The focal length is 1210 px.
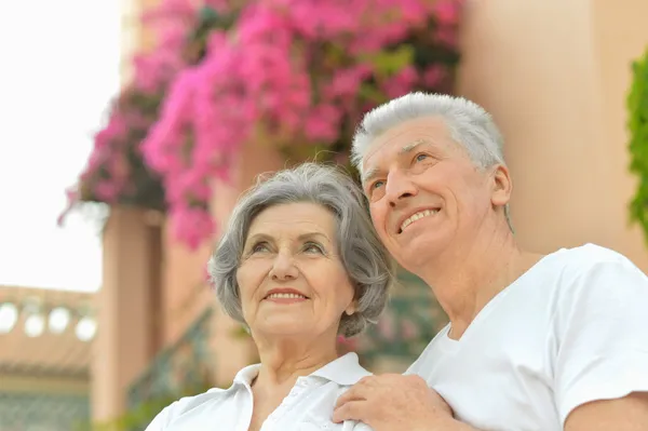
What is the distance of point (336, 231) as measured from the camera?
2.95 meters

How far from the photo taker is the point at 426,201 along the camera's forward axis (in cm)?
281

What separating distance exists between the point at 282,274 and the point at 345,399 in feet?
1.07

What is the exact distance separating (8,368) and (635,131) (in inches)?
336

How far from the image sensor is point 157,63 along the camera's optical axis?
980 cm

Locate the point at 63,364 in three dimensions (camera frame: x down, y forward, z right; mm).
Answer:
(1599, 12938, -2797)

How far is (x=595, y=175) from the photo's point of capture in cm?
706

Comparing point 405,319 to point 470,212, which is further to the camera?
point 405,319

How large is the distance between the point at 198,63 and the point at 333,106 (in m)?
1.49

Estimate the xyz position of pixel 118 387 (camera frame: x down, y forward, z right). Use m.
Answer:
(1.54, 10.81, -1.84)

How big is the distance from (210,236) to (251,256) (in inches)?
253

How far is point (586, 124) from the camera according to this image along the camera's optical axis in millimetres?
7180

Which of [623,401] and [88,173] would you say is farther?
[88,173]

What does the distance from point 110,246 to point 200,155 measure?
2.97 metres

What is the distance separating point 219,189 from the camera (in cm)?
925

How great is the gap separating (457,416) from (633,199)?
3.87m

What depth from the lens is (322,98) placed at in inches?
336

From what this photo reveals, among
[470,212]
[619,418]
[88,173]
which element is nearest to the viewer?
[619,418]

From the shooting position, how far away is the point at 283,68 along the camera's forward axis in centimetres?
832

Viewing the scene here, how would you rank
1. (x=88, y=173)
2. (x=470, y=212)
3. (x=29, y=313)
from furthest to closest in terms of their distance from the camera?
(x=29, y=313)
(x=88, y=173)
(x=470, y=212)

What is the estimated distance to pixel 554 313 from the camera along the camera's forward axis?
253 centimetres

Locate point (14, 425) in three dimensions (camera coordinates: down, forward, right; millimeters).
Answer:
(2196, 12641, -3243)

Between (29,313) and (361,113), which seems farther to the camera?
(29,313)
